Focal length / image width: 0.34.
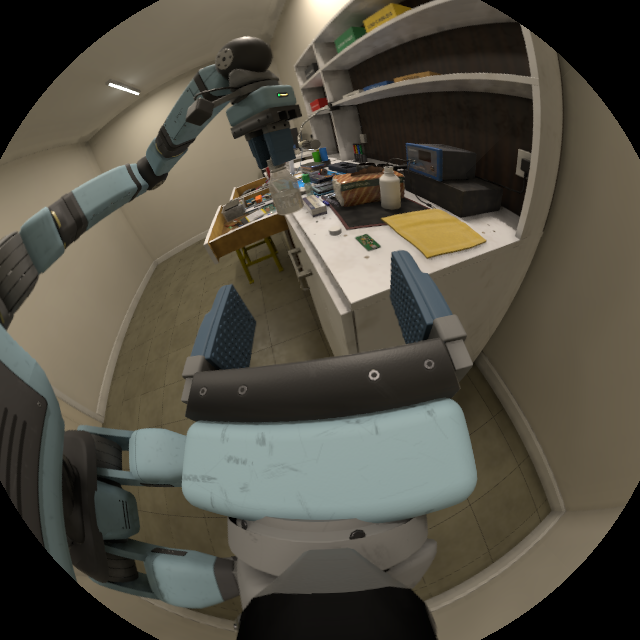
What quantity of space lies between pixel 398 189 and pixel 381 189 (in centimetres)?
4.4

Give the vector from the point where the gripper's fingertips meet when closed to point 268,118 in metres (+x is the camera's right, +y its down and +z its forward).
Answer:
(-0.058, -0.221, 0.042)

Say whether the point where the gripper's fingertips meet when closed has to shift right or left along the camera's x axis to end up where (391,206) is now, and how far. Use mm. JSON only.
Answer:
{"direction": "right", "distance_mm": 186}

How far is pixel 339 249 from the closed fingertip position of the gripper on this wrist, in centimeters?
31.2

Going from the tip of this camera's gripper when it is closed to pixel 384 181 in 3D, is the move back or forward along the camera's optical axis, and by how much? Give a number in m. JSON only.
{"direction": "forward", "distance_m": 0.305}

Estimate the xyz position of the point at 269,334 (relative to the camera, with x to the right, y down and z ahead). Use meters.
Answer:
(-0.318, 0.091, 1.329)

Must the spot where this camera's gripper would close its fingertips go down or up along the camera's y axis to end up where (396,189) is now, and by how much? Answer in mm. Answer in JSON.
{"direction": "up", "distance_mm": 305}

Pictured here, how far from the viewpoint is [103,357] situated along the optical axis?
4.528 feet

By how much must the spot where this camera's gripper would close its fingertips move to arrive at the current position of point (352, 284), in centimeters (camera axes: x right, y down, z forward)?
(5.5, -3.9, 21.1)

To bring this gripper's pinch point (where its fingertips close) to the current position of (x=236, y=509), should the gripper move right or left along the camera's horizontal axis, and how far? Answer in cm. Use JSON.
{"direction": "left", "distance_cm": 2.1}

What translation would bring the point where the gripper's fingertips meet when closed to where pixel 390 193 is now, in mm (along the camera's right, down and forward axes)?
(178, -295, 322)

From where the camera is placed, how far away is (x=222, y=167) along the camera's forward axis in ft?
7.400

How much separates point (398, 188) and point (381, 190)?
0.044 metres

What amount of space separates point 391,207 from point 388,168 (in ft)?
0.343

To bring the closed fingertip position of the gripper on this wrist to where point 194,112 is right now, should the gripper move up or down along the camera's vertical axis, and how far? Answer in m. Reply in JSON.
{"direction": "up", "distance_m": 0.190}

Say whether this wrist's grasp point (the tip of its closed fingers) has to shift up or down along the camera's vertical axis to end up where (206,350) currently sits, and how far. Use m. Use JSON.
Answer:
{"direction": "down", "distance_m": 0.033}

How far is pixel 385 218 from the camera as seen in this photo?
1.482 ft

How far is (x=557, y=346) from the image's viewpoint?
398 millimetres

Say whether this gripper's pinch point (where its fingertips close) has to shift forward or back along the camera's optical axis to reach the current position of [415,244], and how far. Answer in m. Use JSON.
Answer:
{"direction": "forward", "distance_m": 0.241}

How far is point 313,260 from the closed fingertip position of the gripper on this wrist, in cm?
33.4
